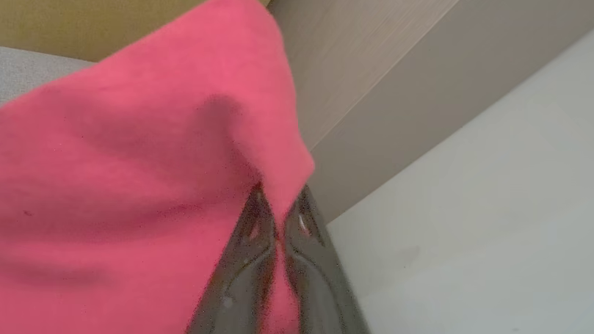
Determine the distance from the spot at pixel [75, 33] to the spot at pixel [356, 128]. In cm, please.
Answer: 31.1 cm
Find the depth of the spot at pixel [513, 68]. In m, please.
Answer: 0.330 m
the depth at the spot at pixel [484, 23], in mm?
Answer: 298 mm
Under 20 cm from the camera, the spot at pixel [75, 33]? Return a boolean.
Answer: false
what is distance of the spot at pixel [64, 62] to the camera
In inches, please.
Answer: 12.3 in
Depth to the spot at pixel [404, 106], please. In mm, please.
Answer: 363 mm
